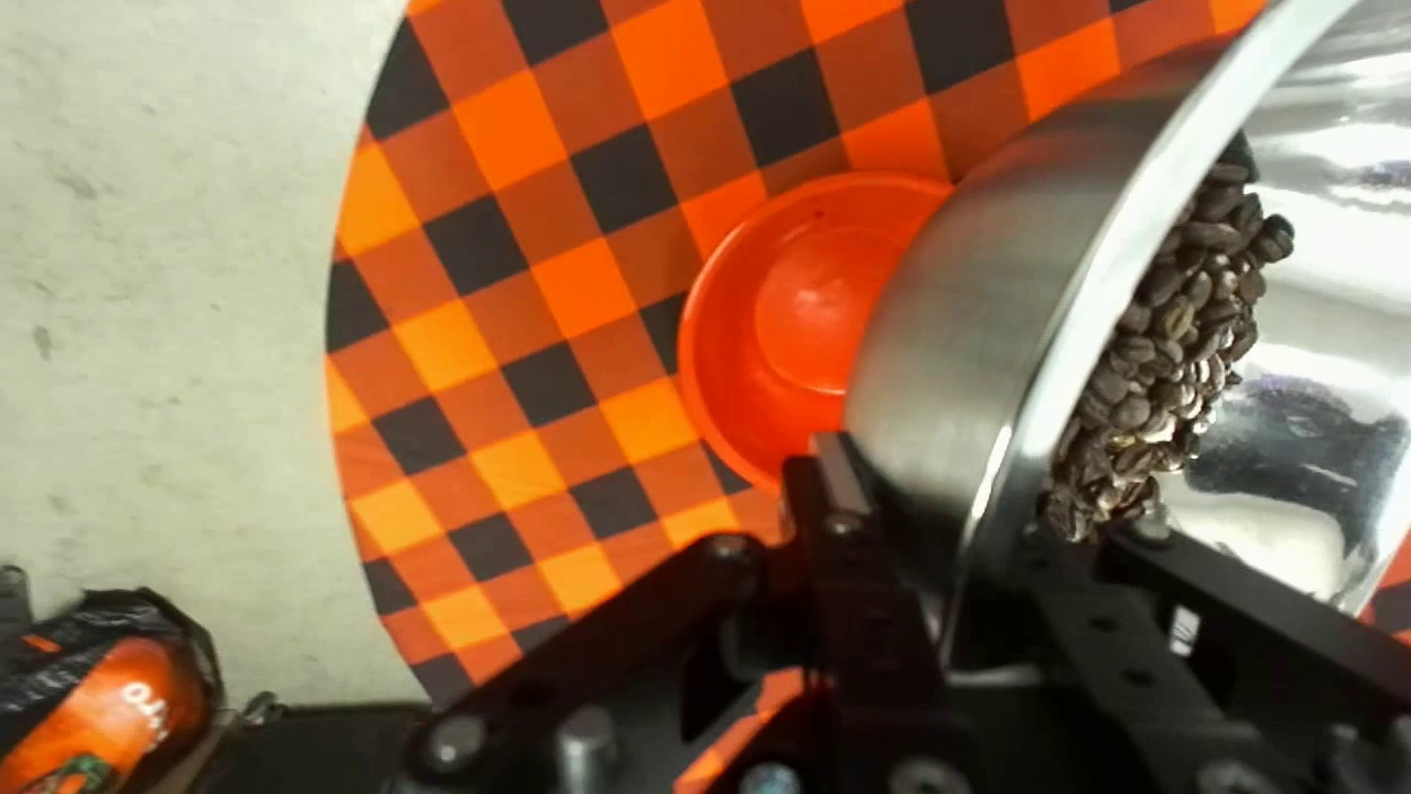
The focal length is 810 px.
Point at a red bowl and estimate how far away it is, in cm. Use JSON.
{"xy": [799, 321], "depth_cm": 40.9}
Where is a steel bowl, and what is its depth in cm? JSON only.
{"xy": [998, 264], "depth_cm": 12.1}
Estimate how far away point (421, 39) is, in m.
0.365
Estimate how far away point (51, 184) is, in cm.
123.5
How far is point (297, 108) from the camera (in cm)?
116.9
